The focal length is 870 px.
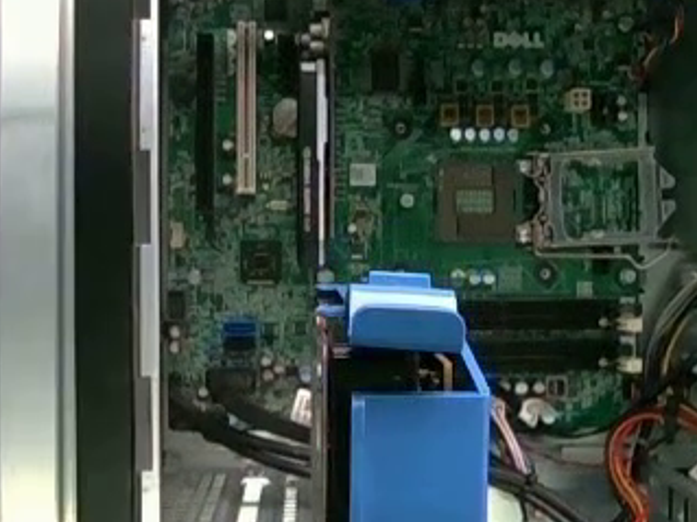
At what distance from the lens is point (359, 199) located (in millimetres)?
443

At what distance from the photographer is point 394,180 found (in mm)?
444

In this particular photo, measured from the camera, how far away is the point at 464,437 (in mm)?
126

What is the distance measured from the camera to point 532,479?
1.265 ft

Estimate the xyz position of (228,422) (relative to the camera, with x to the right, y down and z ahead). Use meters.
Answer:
(-0.056, 0.075, 0.401)

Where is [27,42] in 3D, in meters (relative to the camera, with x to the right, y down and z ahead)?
(-0.170, -0.115, 0.450)

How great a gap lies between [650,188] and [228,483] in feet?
0.824

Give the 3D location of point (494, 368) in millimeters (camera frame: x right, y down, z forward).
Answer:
(74, 54, 441)

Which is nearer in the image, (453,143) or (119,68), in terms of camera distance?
(119,68)

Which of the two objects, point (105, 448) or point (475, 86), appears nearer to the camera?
point (105, 448)

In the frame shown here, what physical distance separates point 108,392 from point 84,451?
21 mm

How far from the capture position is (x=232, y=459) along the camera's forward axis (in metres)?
0.446

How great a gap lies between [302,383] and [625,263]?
0.585 ft

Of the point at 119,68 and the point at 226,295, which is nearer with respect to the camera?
the point at 119,68

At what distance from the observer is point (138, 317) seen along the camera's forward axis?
0.289 meters

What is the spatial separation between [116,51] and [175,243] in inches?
6.43

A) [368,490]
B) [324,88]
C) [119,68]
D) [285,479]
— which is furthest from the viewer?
[285,479]

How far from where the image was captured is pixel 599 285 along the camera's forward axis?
1.476 ft

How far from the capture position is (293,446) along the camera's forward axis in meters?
0.375

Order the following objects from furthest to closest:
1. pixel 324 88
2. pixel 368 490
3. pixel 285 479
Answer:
pixel 285 479 → pixel 324 88 → pixel 368 490

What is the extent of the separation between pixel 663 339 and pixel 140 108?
11.48 inches

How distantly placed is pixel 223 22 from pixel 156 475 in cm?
24.2

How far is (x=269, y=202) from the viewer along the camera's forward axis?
0.440m
